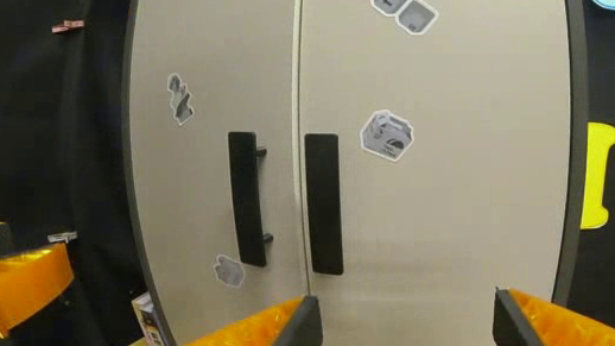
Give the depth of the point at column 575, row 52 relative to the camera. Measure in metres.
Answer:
roughly 0.249 m
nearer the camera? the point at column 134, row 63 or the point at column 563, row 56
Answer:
the point at column 563, row 56
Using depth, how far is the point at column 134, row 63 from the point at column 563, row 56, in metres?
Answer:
roughly 0.445 m
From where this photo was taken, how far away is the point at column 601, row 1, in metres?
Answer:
roughly 0.633 m
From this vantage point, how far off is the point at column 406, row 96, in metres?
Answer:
roughly 0.300 m
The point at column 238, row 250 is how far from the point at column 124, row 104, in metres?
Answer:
roughly 0.229 m
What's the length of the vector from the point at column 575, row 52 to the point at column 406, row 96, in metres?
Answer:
roughly 0.159 m
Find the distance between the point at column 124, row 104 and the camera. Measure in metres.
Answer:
roughly 0.407 m
